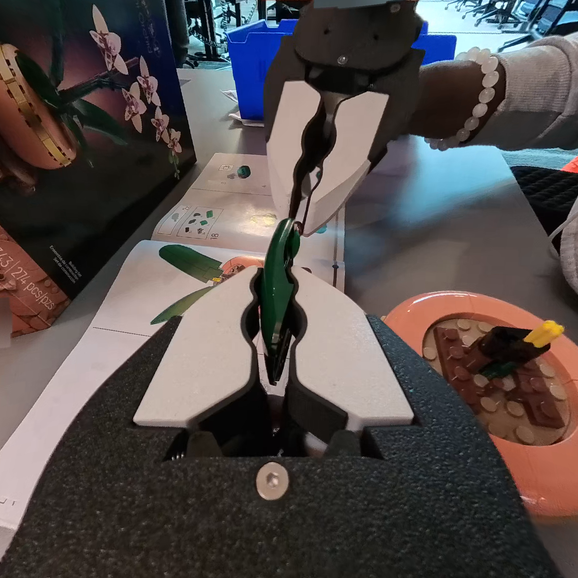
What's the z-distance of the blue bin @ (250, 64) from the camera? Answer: Approx. 36.8 cm
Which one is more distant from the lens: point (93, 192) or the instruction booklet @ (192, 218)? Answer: The instruction booklet @ (192, 218)
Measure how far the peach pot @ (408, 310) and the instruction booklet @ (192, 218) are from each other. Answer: Approx. 22.5 cm
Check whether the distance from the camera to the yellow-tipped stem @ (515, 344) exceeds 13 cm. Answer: No
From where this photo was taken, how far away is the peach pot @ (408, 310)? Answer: Approx. 11.9 cm
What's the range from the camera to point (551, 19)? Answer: Approx. 262.0 cm
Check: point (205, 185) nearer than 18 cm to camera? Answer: No
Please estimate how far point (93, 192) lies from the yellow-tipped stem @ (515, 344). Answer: Approx. 26.3 cm
